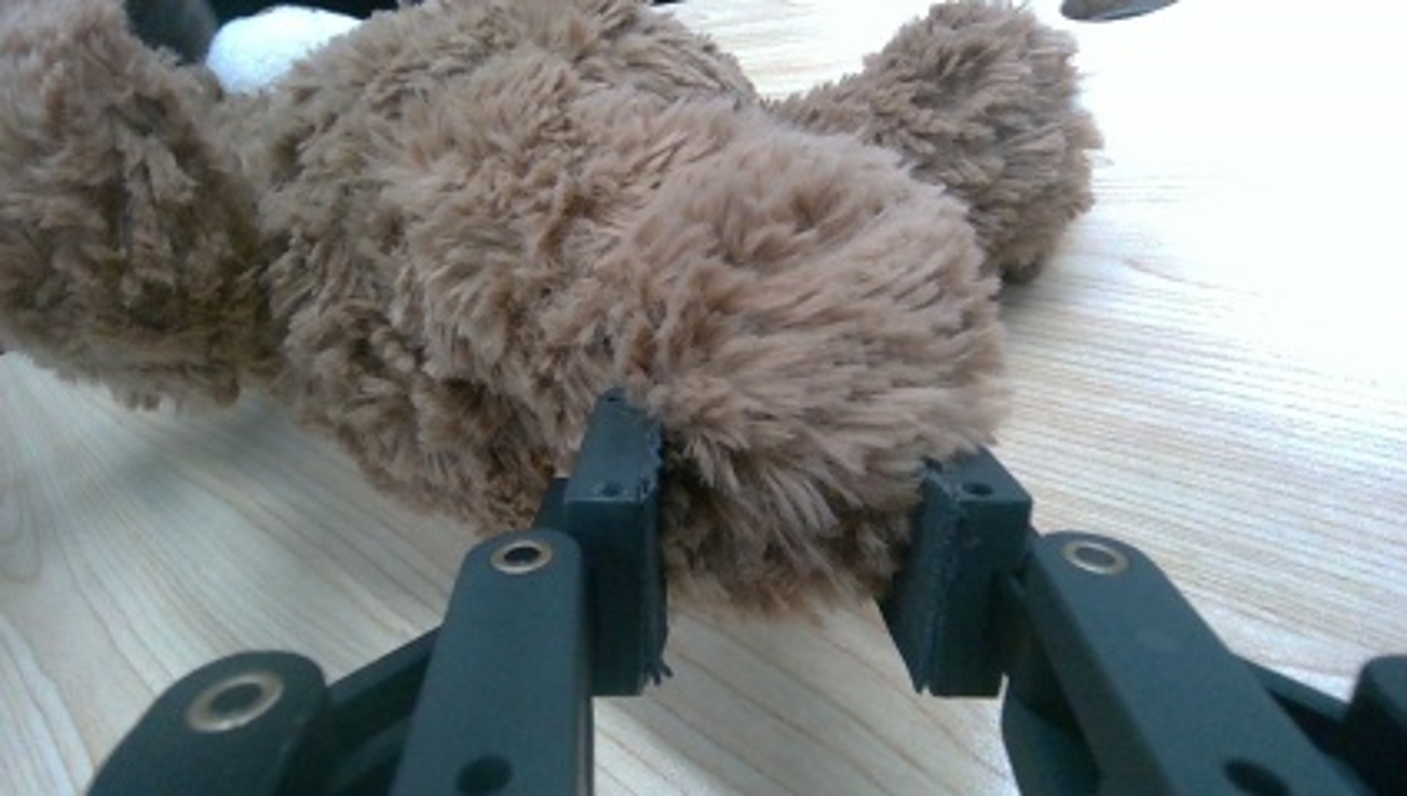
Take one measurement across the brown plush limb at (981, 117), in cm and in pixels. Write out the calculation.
True size: about 6.4 cm
Endpoints: (888, 49), (1089, 195)
Apparent size = sqrt((1089 - 888)^2 + (195 - 49)^2) = 248 px
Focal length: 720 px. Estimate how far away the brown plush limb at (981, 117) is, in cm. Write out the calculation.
Depth = focal length * true size / apparent size = 720 * 6.4 / 248 = 18.6 cm
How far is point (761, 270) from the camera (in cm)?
8.9
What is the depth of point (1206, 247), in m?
0.187
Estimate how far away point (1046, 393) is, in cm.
17.2
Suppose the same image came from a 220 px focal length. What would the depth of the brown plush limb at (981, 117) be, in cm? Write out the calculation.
Depth = focal length * true size / apparent size = 220 * 6.4 / 248 = 5.7 cm
